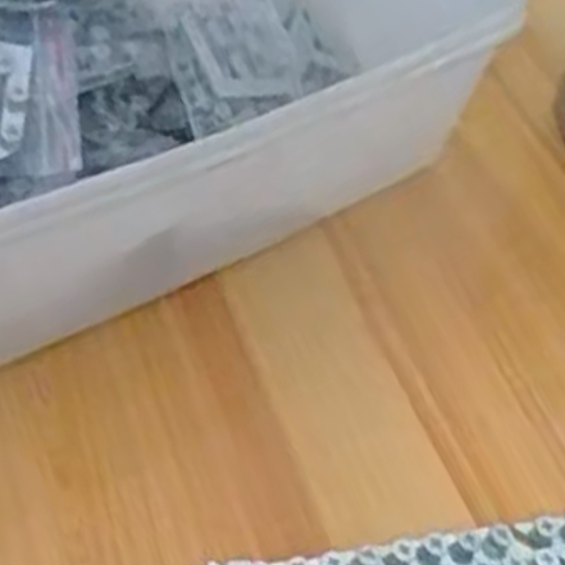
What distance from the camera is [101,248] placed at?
33.7 cm

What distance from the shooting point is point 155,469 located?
361 millimetres

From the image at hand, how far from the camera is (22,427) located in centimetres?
34.9

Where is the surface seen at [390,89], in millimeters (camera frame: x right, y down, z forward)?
(35, -63, 378)

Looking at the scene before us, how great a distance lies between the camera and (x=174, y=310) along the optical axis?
0.40m

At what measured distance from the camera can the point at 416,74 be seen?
1.258 ft

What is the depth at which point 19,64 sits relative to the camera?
37.9 cm

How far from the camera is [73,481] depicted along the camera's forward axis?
1.128ft

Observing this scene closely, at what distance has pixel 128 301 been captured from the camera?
38.3 centimetres

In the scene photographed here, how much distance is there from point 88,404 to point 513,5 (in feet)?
0.66

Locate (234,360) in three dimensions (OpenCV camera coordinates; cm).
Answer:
(-1.7, 2.7, 41.1)

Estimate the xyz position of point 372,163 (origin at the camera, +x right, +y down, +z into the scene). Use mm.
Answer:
(32, -44, 427)

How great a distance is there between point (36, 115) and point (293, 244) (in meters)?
0.11

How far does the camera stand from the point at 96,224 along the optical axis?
1.061 feet

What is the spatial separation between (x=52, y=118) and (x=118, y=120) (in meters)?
0.03

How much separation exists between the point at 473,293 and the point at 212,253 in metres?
0.13
